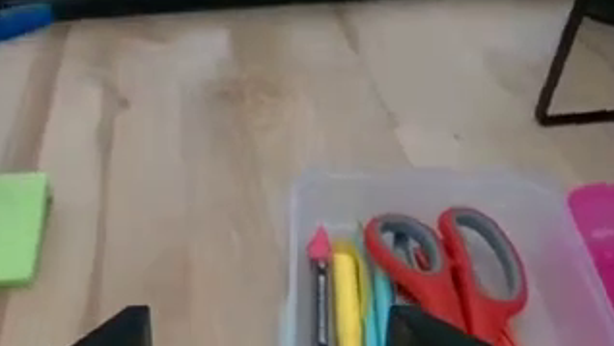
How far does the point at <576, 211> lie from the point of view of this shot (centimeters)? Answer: 34.5 centimeters
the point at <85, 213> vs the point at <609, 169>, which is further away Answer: the point at <609, 169>
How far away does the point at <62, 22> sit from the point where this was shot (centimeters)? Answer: 55.3 centimeters
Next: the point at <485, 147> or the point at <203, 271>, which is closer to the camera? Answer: the point at <203, 271>
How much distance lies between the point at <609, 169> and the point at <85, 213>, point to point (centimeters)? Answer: 31.8 centimeters
